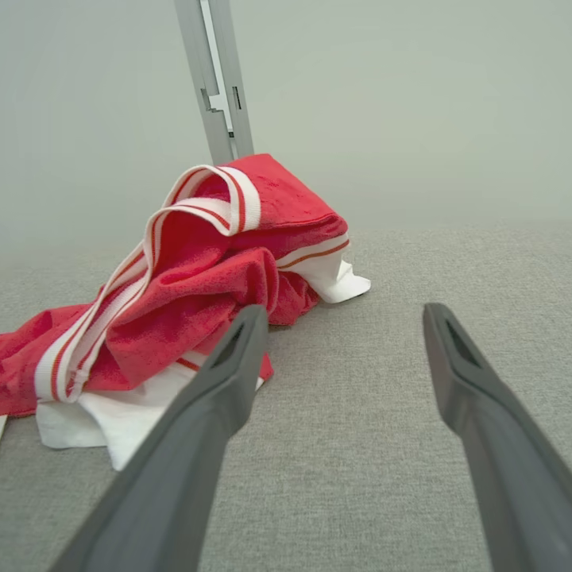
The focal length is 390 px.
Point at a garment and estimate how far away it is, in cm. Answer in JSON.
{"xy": [243, 245], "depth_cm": 23.1}
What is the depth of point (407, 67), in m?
0.637
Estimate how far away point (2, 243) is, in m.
0.826
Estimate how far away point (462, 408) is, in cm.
8.3
